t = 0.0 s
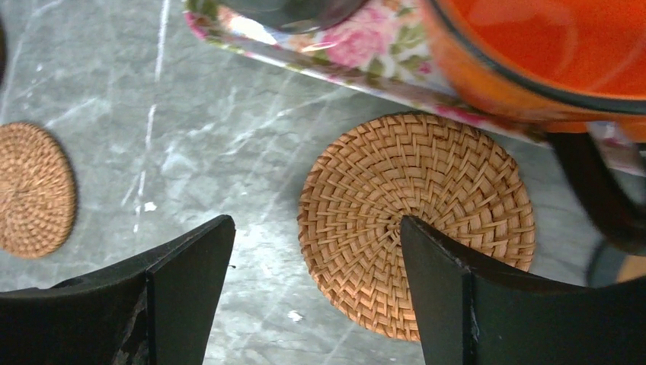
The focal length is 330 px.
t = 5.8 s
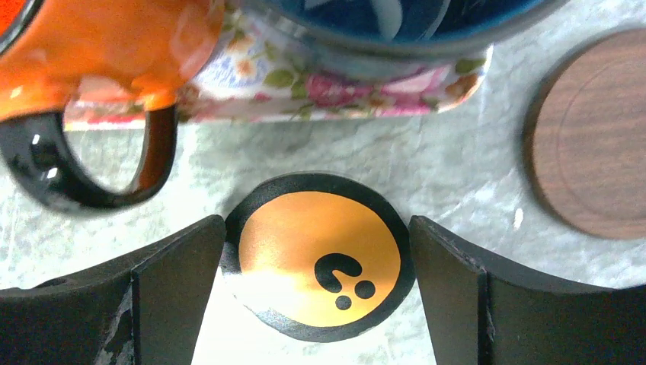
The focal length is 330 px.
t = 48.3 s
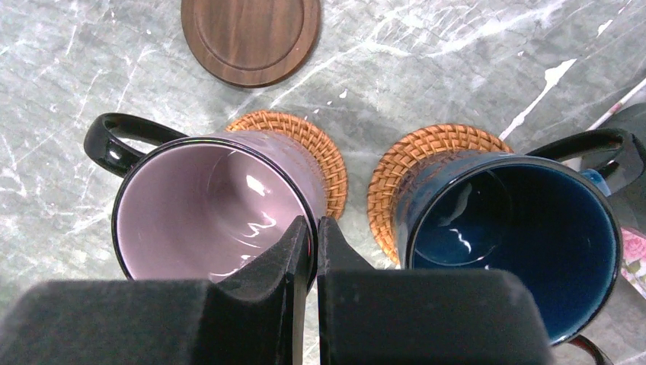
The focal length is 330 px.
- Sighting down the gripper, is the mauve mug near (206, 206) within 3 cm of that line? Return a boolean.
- False
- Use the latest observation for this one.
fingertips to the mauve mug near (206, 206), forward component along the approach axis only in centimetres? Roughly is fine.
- That'd be 3 cm.
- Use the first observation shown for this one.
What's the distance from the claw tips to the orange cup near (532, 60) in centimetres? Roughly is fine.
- Estimated at 11 cm.
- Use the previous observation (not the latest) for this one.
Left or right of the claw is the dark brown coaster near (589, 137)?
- Right!
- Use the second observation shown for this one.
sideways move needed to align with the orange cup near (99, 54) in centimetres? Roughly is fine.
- I'd say 5 cm left.
